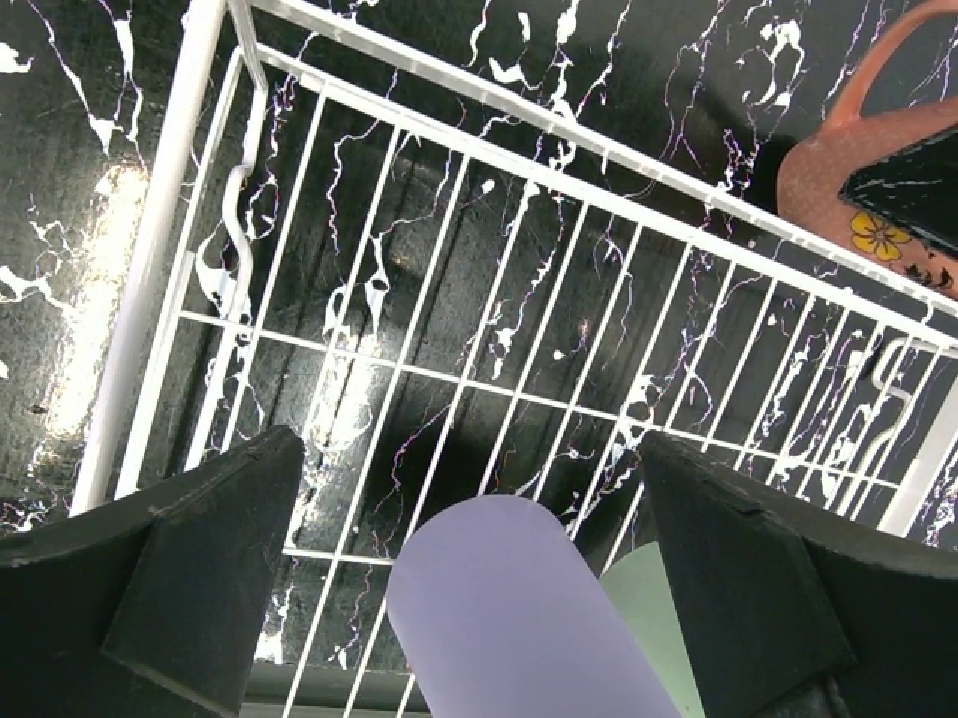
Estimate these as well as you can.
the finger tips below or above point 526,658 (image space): above
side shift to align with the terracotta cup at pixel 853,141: right 15.6cm
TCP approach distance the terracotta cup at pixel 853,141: 14.5cm
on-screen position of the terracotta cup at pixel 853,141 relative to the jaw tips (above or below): above
